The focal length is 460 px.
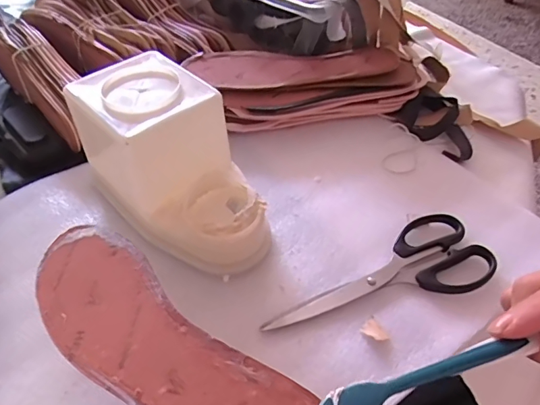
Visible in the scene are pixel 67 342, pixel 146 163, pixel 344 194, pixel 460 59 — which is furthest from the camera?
pixel 460 59

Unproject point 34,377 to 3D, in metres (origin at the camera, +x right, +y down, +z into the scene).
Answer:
(-0.173, 0.129, 0.334)

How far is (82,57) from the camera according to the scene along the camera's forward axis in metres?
0.574

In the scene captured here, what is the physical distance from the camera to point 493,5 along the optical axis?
2267 mm

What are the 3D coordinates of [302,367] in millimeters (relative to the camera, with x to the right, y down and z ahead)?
(23, 120, 332)

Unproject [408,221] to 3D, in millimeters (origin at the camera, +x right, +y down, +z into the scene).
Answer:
(129, 17, 426)

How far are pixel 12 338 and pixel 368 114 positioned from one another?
424 mm

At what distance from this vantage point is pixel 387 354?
335mm

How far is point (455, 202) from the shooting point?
44.0 cm

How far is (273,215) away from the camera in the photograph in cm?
43.4

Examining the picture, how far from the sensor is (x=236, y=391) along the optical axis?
219 mm

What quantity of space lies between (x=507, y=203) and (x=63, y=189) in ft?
1.458

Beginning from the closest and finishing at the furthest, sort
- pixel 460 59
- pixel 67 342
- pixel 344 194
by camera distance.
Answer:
pixel 67 342 → pixel 344 194 → pixel 460 59

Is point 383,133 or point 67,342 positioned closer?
point 67,342

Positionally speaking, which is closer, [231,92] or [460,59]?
[231,92]

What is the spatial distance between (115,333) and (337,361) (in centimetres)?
16.1

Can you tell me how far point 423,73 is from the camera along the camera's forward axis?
60.0 cm

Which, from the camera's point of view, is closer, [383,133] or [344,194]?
[344,194]

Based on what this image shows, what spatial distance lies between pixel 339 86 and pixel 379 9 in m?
0.115

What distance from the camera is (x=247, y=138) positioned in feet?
1.687

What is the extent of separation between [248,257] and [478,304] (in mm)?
191

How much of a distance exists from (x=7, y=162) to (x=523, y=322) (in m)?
0.507

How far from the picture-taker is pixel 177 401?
0.226 m
